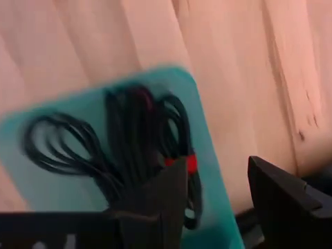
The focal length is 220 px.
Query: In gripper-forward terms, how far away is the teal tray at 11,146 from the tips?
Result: Looks like 3 inches.
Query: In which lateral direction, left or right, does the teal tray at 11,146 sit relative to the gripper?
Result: My answer: left.
